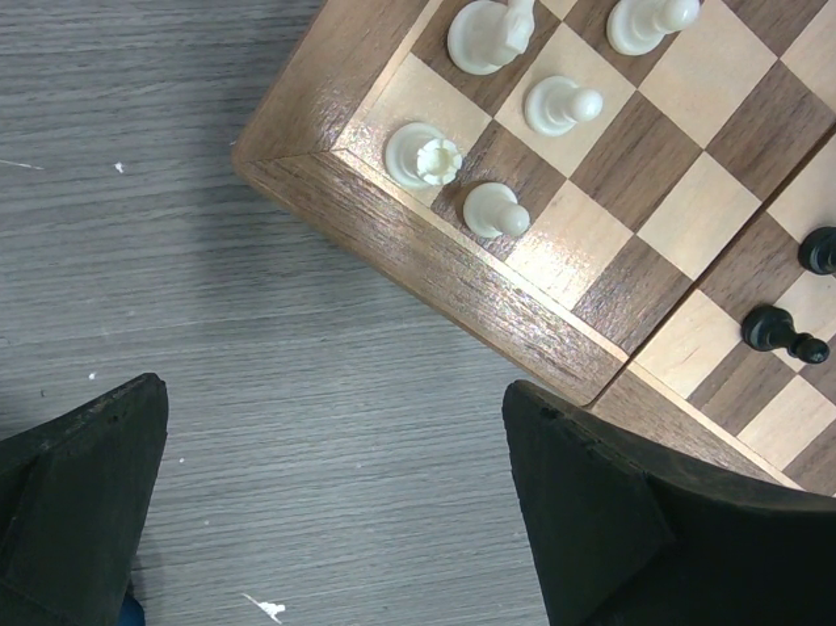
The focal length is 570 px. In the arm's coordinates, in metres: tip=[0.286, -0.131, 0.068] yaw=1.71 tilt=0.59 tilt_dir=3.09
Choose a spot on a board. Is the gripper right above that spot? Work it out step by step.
Board: pixel (807, 416)
Where the gripper would land: (315, 325)
Gap right in the picture ≈ 0.180 m
Gap up in the picture ≈ -0.033 m
Picture right, in the arm's axes = (cos(yaw), sin(yaw)) = (cos(1.71), sin(1.71)) = (-0.139, 0.990)
Picture up, in the arm's axes = (-sin(yaw), cos(yaw)) = (-0.990, -0.139)
Move = gap right × picture right + gap up × picture up = 0.180 × (-0.139, 0.990) + (-0.033) × (-0.990, -0.139) = (0.008, 0.183) m
Goal = tip + move = (0.286, -0.131) + (0.008, 0.183) = (0.294, 0.052) m
Distance to move = √(0.008² + 0.183²) = 0.183 m
Lined up (within 0.02 m)? 0.183 ≥ 0.02, so no
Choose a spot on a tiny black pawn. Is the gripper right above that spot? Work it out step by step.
Tiny black pawn: pixel (769, 331)
Where the gripper would land: (315, 325)
Gap right in the picture ≈ 0.146 m
Gap up in the picture ≈ 0.004 m
Picture right, in the arm's axes = (cos(yaw), sin(yaw)) = (cos(1.71), sin(1.71)) = (-0.139, 0.990)
Picture up, in the arm's axes = (-sin(yaw), cos(yaw)) = (-0.990, -0.139)
Move = gap right × picture right + gap up × picture up = 0.146 × (-0.139, 0.990) + 0.004 × (-0.990, -0.139) = (-0.024, 0.144) m
Goal = tip + move = (0.286, -0.131) + (-0.024, 0.144) = (0.262, 0.013) m
Distance to move = √((-0.024)² + 0.144²) = 0.146 m
Lined up (within 0.02 m)? 0.146 ≥ 0.02, so no
